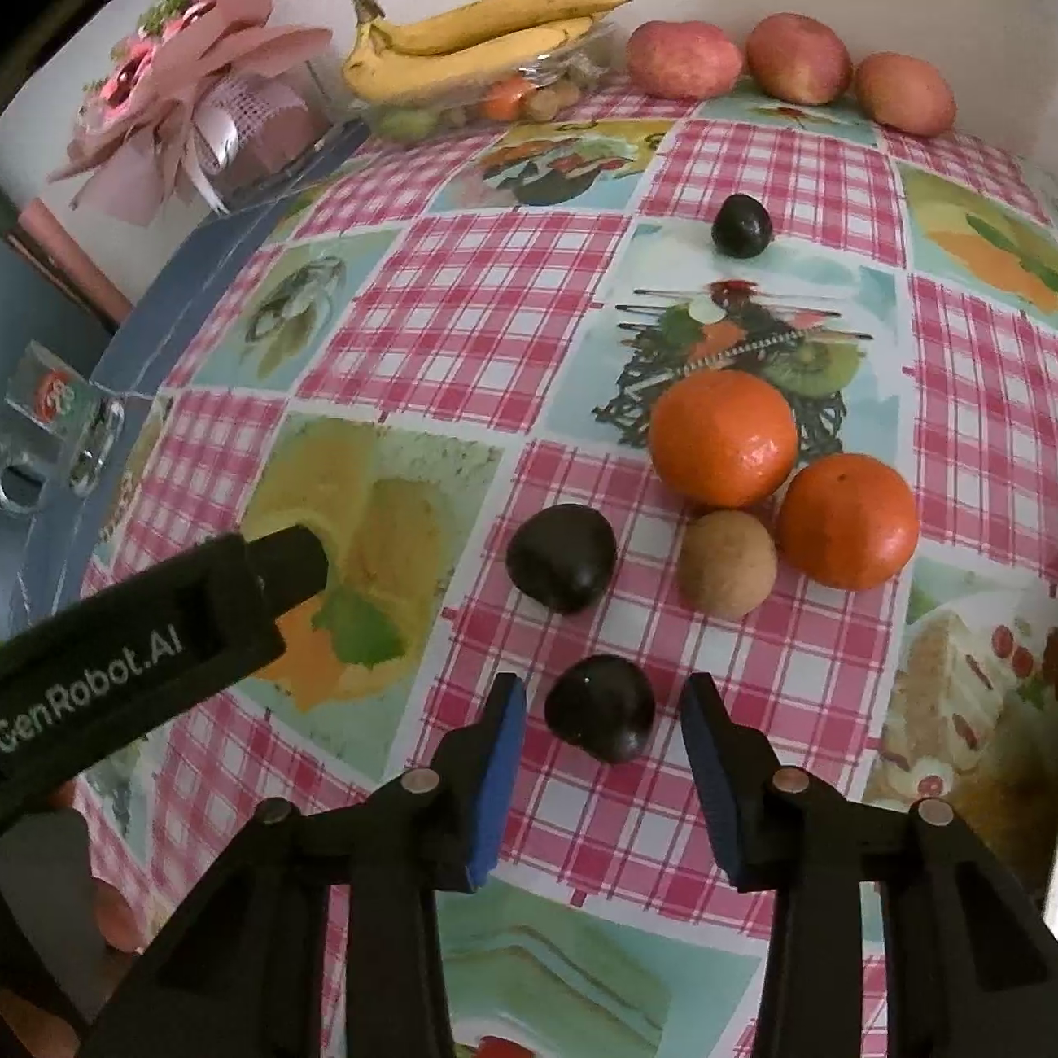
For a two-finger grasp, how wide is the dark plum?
0.026 m

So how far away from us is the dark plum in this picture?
0.112 m

